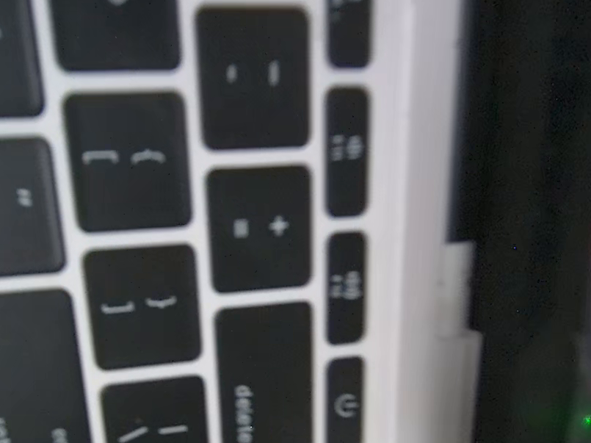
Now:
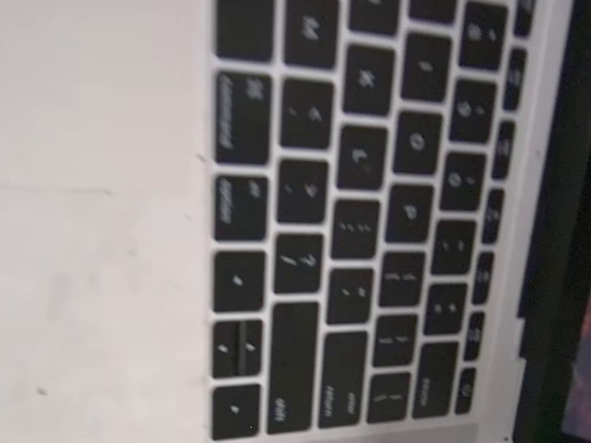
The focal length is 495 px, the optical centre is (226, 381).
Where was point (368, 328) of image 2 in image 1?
[68, 284]
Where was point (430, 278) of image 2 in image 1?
[206, 157]
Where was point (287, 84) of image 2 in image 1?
out of view
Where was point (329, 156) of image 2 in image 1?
out of view
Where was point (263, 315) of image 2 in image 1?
out of view
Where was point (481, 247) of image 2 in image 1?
[330, 77]
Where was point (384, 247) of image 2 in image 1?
[61, 83]
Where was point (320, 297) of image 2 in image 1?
out of view
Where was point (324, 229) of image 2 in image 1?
out of view
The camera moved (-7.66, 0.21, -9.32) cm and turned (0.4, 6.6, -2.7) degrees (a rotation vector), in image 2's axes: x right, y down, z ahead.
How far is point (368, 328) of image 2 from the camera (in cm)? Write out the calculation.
Same point in image 1: (68, 284)
Lens distortion: small, but non-square pixels can throw off triangulation
Depth ≈ 16.1 cm
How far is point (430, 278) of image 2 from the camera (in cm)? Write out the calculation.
Same point in image 1: (206, 157)
Lens distortion: small, but non-square pixels can throw off triangulation
Depth ≈ 16.3 cm
